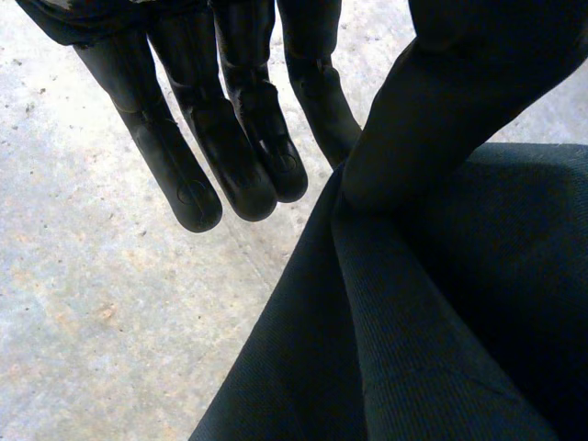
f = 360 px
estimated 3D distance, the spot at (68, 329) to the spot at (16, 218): 0.197 meters.
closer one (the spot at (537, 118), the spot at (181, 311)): The spot at (181, 311).
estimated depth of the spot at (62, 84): 0.629 meters.
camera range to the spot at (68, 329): 0.561 meters.
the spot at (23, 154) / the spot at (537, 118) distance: 1.117 meters.
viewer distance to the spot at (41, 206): 0.584 meters.
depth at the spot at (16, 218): 0.572 meters.
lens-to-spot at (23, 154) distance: 0.592 meters.
